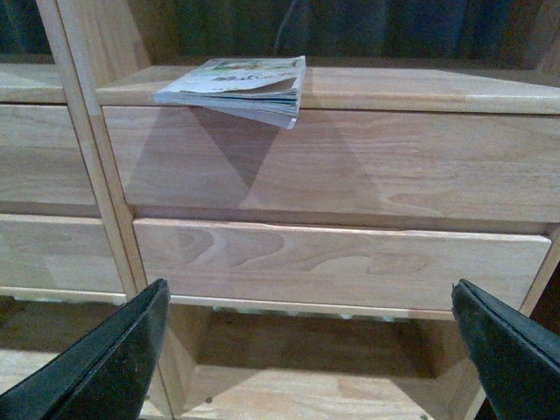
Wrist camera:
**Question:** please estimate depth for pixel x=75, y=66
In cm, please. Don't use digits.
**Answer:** thirty-seven centimetres

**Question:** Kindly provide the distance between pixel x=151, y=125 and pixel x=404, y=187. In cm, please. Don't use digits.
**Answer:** thirty centimetres

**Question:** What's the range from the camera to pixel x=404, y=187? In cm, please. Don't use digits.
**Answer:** forty-one centimetres

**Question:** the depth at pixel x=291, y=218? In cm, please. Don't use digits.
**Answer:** forty-six centimetres

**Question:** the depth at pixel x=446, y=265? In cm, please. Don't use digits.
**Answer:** forty-seven centimetres

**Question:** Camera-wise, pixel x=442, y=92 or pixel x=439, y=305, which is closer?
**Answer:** pixel x=442, y=92

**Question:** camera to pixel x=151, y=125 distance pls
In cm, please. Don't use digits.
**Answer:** forty centimetres

